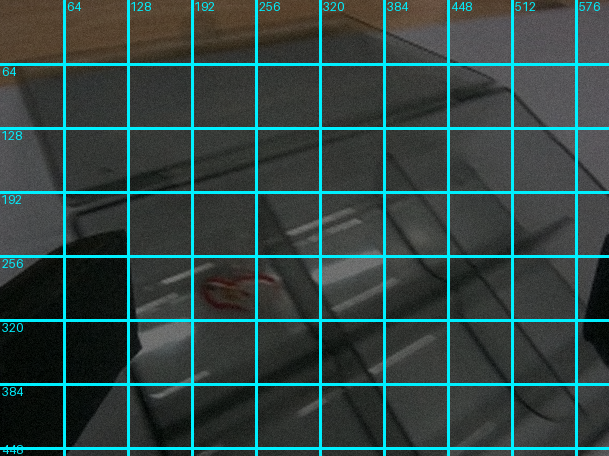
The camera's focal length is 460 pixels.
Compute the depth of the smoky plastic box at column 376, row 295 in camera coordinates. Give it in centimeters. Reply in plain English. The distance from the camera to the smoky plastic box at column 376, row 295 is 18.0 cm.
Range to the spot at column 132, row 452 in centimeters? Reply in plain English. The photo places the spot at column 132, row 452 at a depth of 14.0 cm.
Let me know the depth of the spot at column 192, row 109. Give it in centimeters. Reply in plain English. The depth of the spot at column 192, row 109 is 21.4 cm.
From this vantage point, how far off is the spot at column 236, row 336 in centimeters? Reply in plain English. From where the picture was taken, the spot at column 236, row 336 is about 16.2 cm away.
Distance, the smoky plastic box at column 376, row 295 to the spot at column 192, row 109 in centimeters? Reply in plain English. The vector from the smoky plastic box at column 376, row 295 to the spot at column 192, row 109 has a length of 11.9 cm.
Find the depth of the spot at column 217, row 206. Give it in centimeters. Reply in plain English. The depth of the spot at column 217, row 206 is 17.5 cm.
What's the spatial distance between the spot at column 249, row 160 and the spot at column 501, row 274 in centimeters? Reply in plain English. A straight line from the spot at column 249, row 160 to the spot at column 501, row 274 would be 12.4 cm long.
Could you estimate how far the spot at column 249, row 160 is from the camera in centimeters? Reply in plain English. The camera is separated from the spot at column 249, row 160 by 15.3 cm.
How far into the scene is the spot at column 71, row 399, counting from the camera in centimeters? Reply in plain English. The z-distance from the camera to the spot at column 71, row 399 is 6.9 cm.
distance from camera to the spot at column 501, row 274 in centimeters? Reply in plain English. The photo places the spot at column 501, row 274 at a depth of 20.2 cm.
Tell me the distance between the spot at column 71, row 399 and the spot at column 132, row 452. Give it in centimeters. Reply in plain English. In the real scene, the spot at column 71, row 399 and the spot at column 132, row 452 are separated by 8.5 cm, point to point.
